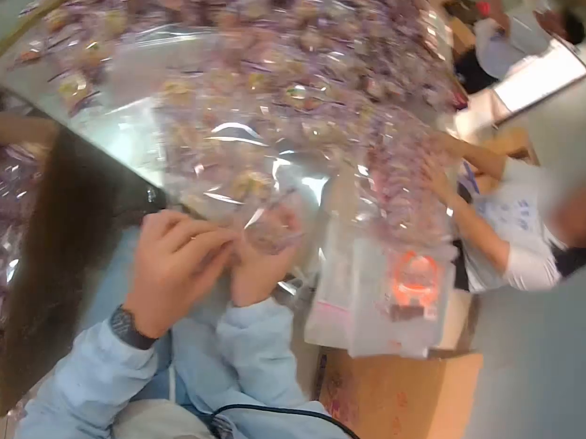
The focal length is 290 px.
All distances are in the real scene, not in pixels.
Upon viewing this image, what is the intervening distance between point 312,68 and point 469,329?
2.19m

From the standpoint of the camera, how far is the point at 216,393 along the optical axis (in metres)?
0.35

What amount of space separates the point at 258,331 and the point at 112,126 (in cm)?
41.2

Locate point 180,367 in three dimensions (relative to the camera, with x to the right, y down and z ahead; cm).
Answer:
(-18.8, 25.8, 42.8)

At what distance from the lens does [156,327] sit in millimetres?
256

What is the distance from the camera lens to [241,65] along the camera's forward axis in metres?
0.54

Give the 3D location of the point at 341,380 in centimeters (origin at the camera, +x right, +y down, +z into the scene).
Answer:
(21.9, 62.2, 101.4)

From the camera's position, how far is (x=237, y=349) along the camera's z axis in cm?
33.0

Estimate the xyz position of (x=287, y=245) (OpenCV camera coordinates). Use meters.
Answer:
(-0.007, 0.033, 0.369)

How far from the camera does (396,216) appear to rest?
2.007 feet

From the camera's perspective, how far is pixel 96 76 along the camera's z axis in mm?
380

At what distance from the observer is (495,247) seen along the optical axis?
2.238 ft

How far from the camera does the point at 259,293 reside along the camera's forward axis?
0.36m

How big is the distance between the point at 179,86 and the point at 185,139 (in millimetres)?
103

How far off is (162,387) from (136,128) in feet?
1.51

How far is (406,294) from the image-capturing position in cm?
63.3

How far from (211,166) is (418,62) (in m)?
1.00

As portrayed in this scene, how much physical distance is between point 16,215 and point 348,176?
0.74 meters

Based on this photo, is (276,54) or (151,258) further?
(276,54)
